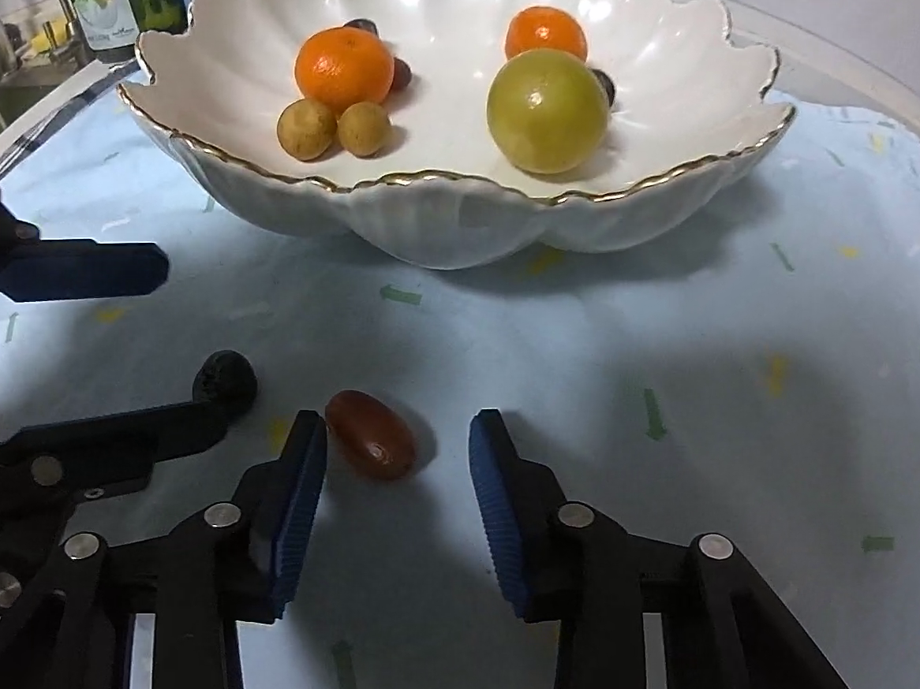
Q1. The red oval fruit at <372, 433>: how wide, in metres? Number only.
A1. 0.019

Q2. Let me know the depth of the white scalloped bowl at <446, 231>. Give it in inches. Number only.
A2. 4.4

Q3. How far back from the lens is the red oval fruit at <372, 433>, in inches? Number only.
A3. 4.9

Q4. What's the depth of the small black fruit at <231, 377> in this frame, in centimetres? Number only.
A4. 13.6

